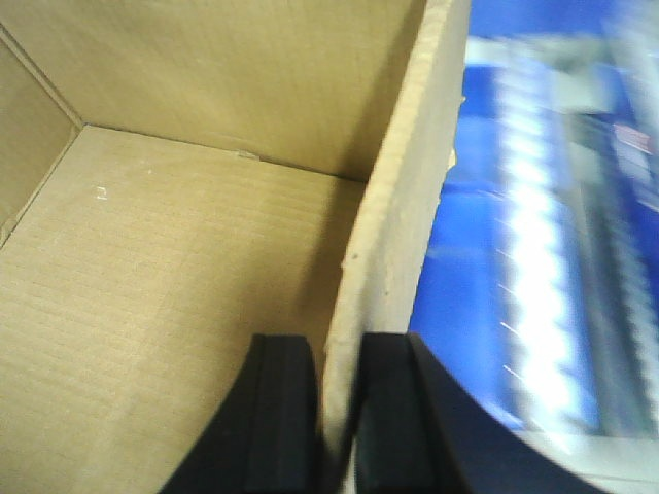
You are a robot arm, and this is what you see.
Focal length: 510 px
Q: Let me know the depth of the spot at (186, 61).
A: 305 mm.
Q: Work out how far the spot at (504, 221) is from the camera's viewpoint.
A: 416 mm.
Q: How far does the camera sit from the spot at (142, 412)?
A: 281 mm.
Q: The spot at (48, 392) is less than 230 mm from camera, true?
A: No.
Q: Next: the spot at (204, 267) or the spot at (505, 117), which is closer to the camera?
A: The spot at (204, 267).
Q: If you measured straight from the spot at (48, 392) to the spot at (178, 358) with a ruler, what would you get?
A: 84 mm.
Q: Now find how far the spot at (204, 267) is from the spot at (186, 61).
A: 125 mm.
Q: Camera distance of the spot at (178, 358)?
A: 293 mm.
